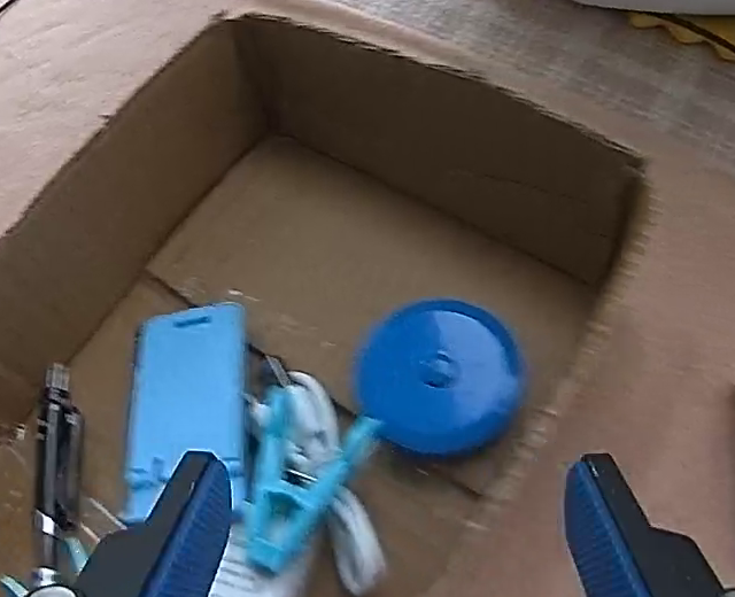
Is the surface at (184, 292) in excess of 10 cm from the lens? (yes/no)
Yes
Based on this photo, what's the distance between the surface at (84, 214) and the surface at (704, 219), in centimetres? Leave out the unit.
22.3
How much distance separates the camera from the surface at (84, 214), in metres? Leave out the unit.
0.234
